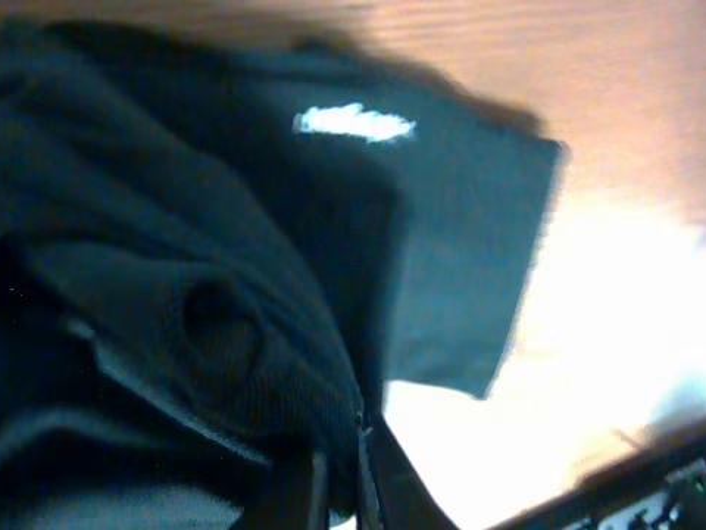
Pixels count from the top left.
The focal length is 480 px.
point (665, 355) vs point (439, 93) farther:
point (665, 355)
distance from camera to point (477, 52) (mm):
243
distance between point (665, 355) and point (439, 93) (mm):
300
